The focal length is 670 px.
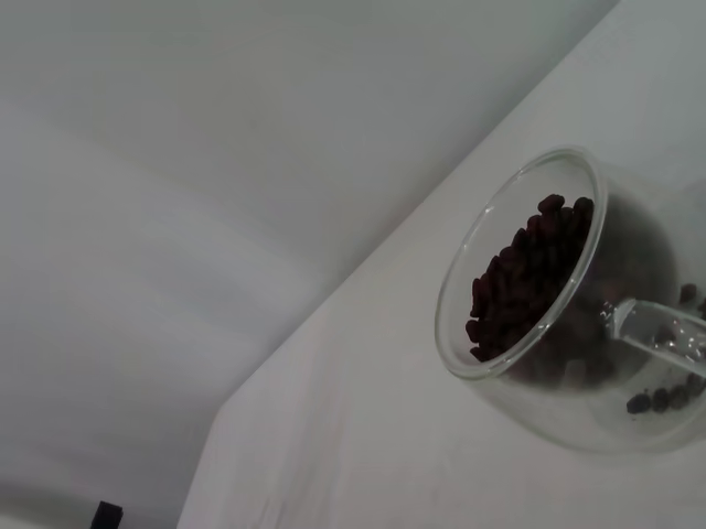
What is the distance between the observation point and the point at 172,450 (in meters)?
1.022

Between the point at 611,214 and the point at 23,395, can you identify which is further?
the point at 23,395

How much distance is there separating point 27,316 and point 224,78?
44.0 cm

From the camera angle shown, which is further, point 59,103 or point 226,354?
point 226,354

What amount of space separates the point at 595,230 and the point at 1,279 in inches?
28.31

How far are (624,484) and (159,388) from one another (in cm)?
75.2

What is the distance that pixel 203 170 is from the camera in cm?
59.9

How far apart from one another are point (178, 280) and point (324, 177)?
228mm

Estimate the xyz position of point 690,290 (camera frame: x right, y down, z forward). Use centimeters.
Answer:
(11.5, 0.8, 23.6)

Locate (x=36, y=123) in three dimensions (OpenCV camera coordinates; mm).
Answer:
(-276, -122, 576)

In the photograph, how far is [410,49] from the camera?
0.491 metres

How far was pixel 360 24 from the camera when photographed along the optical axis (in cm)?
48.2

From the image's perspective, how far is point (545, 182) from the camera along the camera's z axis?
0.759 ft

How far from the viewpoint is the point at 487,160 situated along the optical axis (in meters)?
0.495

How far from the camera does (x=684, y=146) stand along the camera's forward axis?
30.2 cm

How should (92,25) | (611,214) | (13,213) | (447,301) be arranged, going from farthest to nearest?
(13,213) > (92,25) > (447,301) > (611,214)

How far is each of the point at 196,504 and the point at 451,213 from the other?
542 millimetres

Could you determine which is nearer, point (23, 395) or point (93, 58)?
point (93, 58)

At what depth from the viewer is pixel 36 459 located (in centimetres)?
108.9

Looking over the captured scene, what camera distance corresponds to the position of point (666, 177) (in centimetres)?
30.0

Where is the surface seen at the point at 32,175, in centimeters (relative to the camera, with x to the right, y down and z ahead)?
(-30.2, -8.3, 62.2)

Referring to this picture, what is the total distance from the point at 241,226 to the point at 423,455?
0.340m

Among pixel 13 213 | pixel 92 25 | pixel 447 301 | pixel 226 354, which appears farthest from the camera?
pixel 226 354
